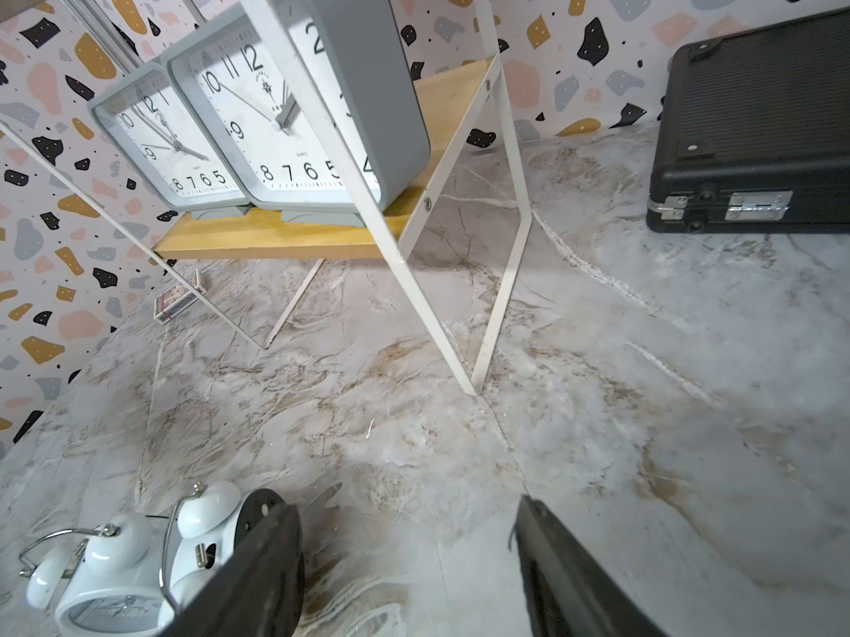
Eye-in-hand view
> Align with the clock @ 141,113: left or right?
left
